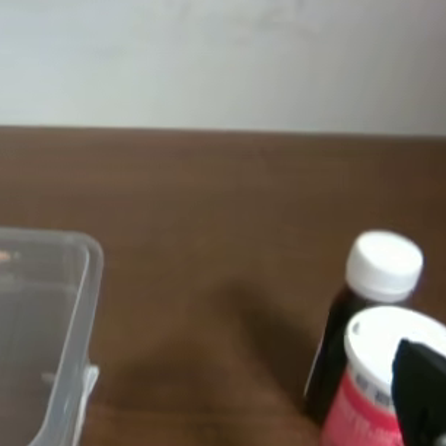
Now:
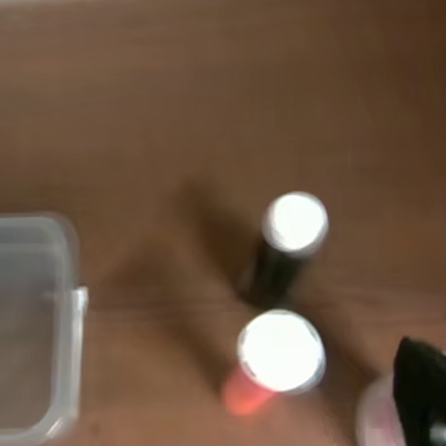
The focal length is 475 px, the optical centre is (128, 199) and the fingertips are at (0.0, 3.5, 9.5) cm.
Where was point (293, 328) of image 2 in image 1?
[427, 326]
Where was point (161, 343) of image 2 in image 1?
out of view
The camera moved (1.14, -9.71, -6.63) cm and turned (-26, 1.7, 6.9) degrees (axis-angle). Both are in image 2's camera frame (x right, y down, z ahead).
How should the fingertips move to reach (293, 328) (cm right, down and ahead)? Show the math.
Same point in image 1: (427, 326)
Lens distortion: small
With the camera's turn undone = (427, 326) rotated by (26, -1.7, -6.9) degrees = (408, 71)
Parallax in y = 71 - 328 = -257 px
Pixels from centre = 71 - 199 = -128 px
Depth = (focal length * move down - pixels from centre * move ahead) / parallax = (475 * (-9.71) - (-128) * (-6.63)) / (-257) = (-4612.25 - 848.64) / (-257) = -5460.89 / (-257) = 21.2 cm
Right of the camera = (x - centre x) * depth / focal length = (293 - 128) * 21.2 / 475 = 7.4 cm
Down from the camera = (y - centre y) * depth / focal length = (328 - 199) * 21.2 / 475 = 5.8 cm
From the fingertips = (right, down, depth) - fingertips = (7.4, 5.8, 21.2) - (0.0, 3.5, 9.5) = (7.4, 2.3, 11.7) cm
Between the fingers? no
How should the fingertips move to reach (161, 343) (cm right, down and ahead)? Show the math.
Same point in image 1: out of view, so can't triangulate
Estimated depth: about 35.1 cm
Right of the camera = (x - centre x) * depth / focal length = (161 - 128) * 35.1 / 475 = 2.4 cm
Down from the camera = (y - centre y) * depth / focal length = (343 - 199) * 35.1 / 475 = 10.6 cm
From the fingertips = (right, down, depth) - fingertips = (2.4, 10.6, 35.1) - (0.0, 3.5, 9.5) = (2.4, 7.1, 25.6) cm
Between the fingers? no
